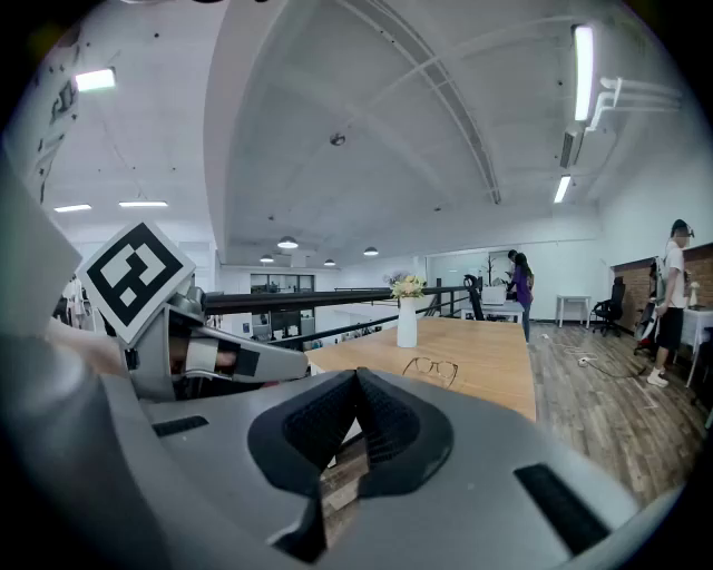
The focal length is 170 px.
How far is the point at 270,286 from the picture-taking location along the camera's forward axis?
6.109m

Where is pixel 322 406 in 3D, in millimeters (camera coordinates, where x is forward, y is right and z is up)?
(72, -18, -60)

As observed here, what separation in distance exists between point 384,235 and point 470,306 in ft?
14.620

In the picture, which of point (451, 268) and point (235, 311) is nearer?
point (235, 311)

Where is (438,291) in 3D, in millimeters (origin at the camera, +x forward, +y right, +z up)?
(1883, 943, -61)

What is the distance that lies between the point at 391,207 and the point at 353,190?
1.295 metres

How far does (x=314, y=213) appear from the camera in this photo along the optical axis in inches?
173.72

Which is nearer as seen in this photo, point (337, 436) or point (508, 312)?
point (337, 436)

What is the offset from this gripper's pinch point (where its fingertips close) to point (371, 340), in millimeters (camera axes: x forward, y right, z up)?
(763, 74, -237)

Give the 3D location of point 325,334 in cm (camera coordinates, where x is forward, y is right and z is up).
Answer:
(91.5, -18.6, -27.4)

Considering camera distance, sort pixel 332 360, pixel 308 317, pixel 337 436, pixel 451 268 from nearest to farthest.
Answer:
1. pixel 337 436
2. pixel 332 360
3. pixel 451 268
4. pixel 308 317

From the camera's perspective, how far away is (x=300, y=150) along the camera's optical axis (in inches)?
92.85

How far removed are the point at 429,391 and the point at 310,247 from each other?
21.848 feet

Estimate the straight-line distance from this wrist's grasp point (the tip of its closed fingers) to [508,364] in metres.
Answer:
0.666

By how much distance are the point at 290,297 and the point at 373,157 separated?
3216mm

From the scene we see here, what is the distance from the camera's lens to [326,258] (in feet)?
22.168

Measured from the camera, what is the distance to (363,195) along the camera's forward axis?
3880 millimetres

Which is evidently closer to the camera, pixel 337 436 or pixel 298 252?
pixel 337 436

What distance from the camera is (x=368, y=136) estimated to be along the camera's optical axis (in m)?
2.236

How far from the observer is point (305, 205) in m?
4.010

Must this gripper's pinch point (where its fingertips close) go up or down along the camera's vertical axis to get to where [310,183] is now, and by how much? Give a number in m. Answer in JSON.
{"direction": "up", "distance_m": 2.284}

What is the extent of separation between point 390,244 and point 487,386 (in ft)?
18.868

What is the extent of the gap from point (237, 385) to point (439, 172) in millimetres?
4311

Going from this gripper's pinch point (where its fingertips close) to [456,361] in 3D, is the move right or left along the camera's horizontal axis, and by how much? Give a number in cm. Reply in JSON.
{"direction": "right", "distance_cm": 36.9}

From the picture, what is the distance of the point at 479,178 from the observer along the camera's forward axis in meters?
3.043

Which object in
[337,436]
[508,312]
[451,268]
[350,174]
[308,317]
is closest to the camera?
[337,436]

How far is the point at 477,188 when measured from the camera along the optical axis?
134.34 inches
